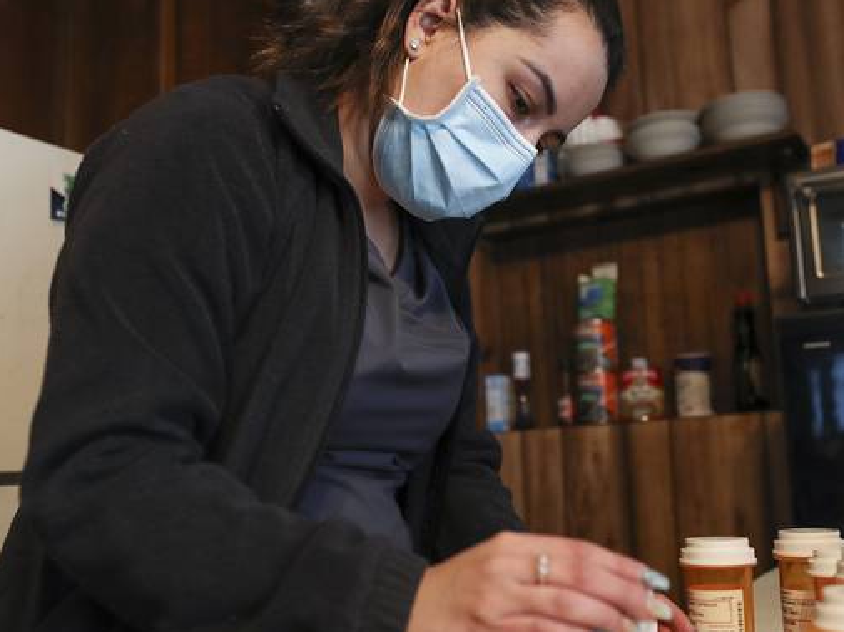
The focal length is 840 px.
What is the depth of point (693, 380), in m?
2.15
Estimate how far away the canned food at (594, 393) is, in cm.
227.0
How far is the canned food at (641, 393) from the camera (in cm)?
223.0
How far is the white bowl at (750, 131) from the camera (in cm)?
211.3
